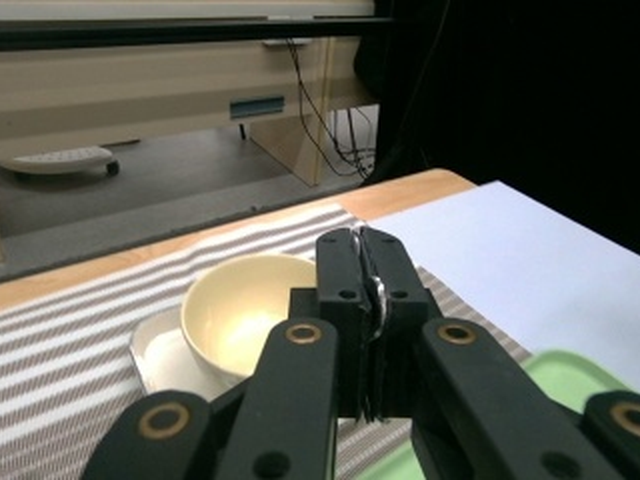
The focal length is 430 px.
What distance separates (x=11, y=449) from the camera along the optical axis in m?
0.263

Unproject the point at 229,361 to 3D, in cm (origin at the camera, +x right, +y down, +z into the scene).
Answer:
(-6.8, 9.1, 32.3)

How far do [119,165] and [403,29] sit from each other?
122.1cm

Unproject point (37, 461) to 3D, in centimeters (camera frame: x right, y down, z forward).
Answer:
(-17.4, 13.6, 25.9)

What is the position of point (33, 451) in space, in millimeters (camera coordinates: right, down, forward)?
(-179, 132, 263)

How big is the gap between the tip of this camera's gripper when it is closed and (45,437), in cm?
27.1

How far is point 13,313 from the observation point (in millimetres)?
359

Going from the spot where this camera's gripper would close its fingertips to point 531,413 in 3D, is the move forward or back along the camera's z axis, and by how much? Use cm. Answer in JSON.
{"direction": "back", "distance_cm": 5.8}

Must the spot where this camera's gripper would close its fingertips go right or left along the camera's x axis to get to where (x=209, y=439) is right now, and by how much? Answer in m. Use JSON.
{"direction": "left", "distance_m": 0.022}

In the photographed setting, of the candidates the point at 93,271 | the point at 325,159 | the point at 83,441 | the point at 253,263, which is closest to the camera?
the point at 83,441

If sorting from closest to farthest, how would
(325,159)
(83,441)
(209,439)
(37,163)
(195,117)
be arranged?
(209,439), (83,441), (195,117), (37,163), (325,159)

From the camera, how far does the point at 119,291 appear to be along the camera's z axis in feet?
1.268

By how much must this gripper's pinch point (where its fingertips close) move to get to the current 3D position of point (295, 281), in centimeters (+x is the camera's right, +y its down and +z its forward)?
(-2.8, 2.6, 22.8)

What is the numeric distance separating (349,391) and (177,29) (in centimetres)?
113.8

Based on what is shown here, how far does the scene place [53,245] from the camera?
1317mm

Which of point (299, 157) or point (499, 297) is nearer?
point (499, 297)

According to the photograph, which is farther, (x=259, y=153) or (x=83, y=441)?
(x=259, y=153)

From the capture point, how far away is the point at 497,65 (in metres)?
1.235

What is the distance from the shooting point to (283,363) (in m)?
0.065

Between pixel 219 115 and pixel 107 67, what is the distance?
14.36 inches

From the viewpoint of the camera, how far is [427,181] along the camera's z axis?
0.666 m

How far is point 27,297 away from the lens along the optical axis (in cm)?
38.7

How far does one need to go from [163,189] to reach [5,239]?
1.777 feet

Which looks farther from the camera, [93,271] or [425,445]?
[93,271]

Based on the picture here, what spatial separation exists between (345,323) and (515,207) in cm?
57.9

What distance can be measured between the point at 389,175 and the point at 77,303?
1396 mm

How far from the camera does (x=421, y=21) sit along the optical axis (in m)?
1.354
